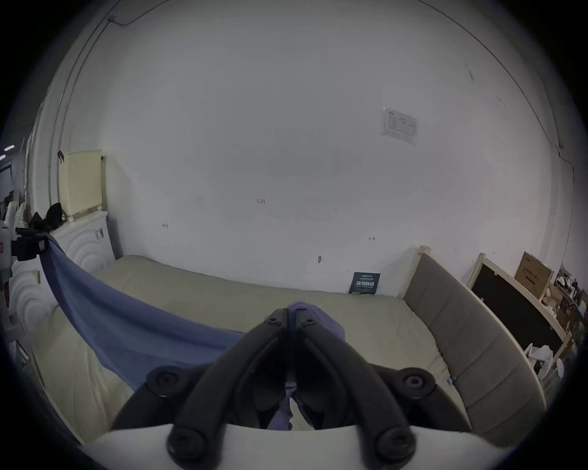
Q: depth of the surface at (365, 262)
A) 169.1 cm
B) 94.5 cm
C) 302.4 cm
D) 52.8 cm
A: B) 94.5 cm
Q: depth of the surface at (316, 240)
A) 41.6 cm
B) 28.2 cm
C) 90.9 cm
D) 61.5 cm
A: C) 90.9 cm
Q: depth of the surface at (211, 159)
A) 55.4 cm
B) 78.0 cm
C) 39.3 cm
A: B) 78.0 cm
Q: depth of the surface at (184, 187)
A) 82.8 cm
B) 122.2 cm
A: A) 82.8 cm
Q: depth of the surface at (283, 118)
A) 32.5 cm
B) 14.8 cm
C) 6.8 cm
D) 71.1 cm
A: D) 71.1 cm
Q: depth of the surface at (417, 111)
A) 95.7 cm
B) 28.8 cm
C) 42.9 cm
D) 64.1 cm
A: D) 64.1 cm
